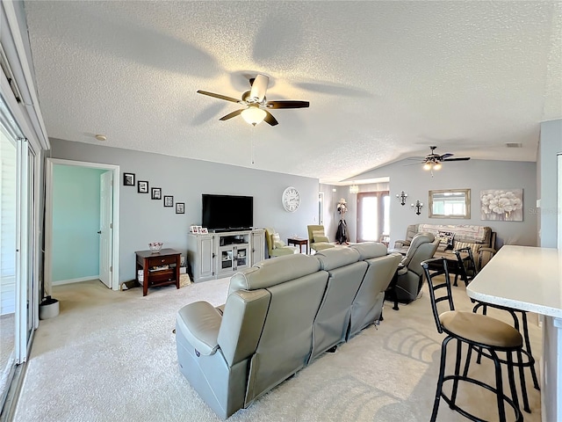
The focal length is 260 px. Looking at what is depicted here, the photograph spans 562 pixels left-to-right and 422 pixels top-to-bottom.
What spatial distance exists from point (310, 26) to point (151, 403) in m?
2.98

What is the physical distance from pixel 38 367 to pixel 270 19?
11.2 feet

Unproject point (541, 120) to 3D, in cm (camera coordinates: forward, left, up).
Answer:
(316, -318, 111)

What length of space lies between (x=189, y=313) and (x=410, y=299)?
324 centimetres

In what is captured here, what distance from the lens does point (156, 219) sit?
4738 millimetres

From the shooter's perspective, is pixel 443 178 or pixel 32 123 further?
pixel 443 178

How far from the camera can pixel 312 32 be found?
2.03 metres

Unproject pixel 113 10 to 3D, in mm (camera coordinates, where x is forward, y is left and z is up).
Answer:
(1837, 1188, 1425)

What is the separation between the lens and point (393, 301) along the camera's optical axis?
3809 mm

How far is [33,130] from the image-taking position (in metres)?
2.55

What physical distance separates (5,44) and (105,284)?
4.18m

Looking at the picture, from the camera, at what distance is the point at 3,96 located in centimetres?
159

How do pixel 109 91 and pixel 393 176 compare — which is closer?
pixel 109 91

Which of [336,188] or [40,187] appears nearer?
[40,187]

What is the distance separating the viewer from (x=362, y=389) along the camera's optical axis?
1.98m

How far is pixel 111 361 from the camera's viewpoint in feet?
7.59

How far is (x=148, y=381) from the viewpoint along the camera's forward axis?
205cm

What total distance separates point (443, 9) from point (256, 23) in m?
1.28

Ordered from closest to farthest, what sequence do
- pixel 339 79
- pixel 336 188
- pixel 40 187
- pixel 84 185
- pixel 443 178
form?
pixel 339 79
pixel 40 187
pixel 84 185
pixel 443 178
pixel 336 188

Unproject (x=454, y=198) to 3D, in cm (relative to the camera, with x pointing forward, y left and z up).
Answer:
(655, -439, 32)

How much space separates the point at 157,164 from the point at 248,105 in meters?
2.90

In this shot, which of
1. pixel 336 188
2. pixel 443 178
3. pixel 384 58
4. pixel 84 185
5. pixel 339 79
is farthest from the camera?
pixel 336 188

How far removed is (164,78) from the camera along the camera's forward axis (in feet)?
8.95
